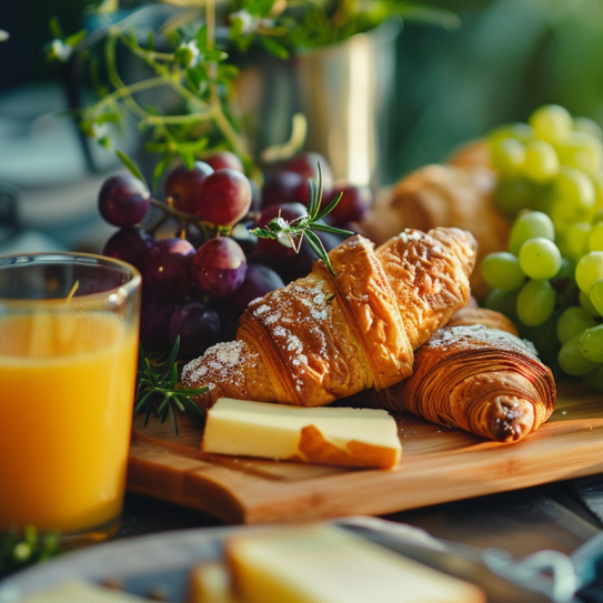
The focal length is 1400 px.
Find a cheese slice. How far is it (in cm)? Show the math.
Pixel: (303, 434)
Edge pixels: (203, 425), (399, 441)
Size in pixels = √((399 − 203)² + (441 − 425)²) = 197 px
True size ≈ 7.8 cm
Distance from the camera = focal length × true size ÷ size in pixels = 1400 × 7.8 ÷ 197 = 55.4 cm
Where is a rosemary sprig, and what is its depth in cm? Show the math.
Pixel: (307, 225)
Edge pixels: (281, 243), (341, 197)
Size in pixels = √((341 − 281)² + (243 − 197)²) = 76 px
True size ≈ 3.2 cm
Distance from the camera = focal length × true size ÷ size in pixels = 1400 × 3.2 ÷ 76 = 58.9 cm
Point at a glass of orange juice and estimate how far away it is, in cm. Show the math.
Pixel: (44, 390)
Edge pixels: (42, 253), (47, 531)
Size in pixels = √((47 − 42)² + (531 − 253)²) = 278 px
True size ≈ 10.1 cm
Distance from the camera = focal length × true size ÷ size in pixels = 1400 × 10.1 ÷ 278 = 50.9 cm
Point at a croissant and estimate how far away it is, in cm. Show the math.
Pixel: (341, 322)
Edge pixels: (193, 399), (475, 251)
Size in pixels = √((475 − 193)² + (399 − 251)²) = 318 px
True size ≈ 13.5 cm
Distance from the camera = focal length × true size ÷ size in pixels = 1400 × 13.5 ÷ 318 = 59.4 cm
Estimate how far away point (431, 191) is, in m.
0.790
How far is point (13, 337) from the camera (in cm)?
50.5
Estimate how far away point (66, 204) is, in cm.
90.5
